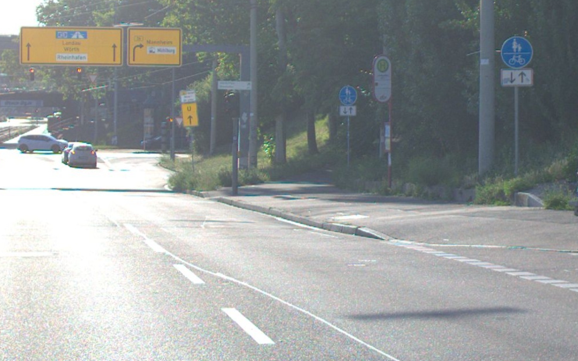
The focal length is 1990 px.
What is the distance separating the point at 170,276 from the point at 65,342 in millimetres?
6441

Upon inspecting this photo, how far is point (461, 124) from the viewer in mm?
52068

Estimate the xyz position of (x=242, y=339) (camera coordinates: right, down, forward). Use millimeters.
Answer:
(-340, 1161, 14639)

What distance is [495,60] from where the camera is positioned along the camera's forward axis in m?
43.7

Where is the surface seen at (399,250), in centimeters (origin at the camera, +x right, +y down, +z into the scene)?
(146, 92, 2646)

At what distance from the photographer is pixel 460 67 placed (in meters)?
51.4

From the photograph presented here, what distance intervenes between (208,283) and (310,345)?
5964mm

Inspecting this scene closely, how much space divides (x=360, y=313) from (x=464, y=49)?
3539 cm

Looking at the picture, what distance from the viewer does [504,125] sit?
4339cm

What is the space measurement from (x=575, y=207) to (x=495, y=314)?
1690 centimetres

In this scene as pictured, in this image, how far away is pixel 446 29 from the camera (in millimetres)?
52273

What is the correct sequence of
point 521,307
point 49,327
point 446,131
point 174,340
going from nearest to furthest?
point 174,340, point 49,327, point 521,307, point 446,131

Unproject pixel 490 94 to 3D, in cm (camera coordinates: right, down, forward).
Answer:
(455, -194, 4492)

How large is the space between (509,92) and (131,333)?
95.1 feet

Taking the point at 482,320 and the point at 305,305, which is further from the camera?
the point at 305,305

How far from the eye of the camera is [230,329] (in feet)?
51.0

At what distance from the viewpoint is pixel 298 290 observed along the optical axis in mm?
19182

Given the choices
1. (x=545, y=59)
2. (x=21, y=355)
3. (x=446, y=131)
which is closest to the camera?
(x=21, y=355)

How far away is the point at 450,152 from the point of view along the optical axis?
55156 millimetres

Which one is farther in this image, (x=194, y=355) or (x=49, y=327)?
(x=49, y=327)

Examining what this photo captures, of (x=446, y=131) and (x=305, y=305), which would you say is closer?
(x=305, y=305)

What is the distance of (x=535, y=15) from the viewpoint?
145ft

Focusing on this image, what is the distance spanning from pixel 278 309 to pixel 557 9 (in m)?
26.5
